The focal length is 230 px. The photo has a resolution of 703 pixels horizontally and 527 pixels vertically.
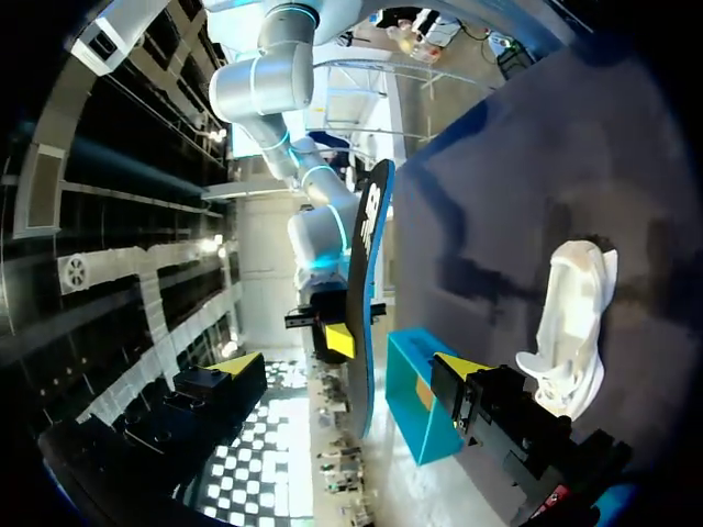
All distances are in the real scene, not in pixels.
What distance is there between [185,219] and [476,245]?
736.5cm

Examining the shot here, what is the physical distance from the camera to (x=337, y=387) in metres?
7.544

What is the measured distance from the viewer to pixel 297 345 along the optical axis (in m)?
8.379

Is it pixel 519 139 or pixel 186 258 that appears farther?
pixel 186 258

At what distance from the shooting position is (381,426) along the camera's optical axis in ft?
13.081

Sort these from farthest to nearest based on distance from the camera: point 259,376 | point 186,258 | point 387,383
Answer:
1. point 186,258
2. point 387,383
3. point 259,376

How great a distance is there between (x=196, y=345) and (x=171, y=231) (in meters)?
3.512

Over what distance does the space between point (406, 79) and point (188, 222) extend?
21.933 feet

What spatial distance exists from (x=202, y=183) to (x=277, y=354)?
22.114 ft

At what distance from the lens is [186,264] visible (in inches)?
223.51

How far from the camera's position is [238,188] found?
20.524ft

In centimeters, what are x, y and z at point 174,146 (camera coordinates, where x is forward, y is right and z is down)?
(418.6, -465.8, -324.8)

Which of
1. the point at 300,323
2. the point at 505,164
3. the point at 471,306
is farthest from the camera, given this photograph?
the point at 471,306

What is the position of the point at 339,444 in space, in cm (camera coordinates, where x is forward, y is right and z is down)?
(572.8, -30.8, 544.7)

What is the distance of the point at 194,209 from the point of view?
5924 millimetres

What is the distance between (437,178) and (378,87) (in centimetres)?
303.4

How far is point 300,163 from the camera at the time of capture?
57.9 cm

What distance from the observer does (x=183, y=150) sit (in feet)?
15.352

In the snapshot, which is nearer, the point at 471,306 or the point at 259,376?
the point at 259,376

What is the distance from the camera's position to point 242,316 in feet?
26.266

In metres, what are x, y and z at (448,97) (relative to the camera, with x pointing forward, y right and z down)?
(1.470, 0.857, -1.491)

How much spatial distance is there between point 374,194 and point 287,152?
0.522 m

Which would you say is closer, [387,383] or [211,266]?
[387,383]
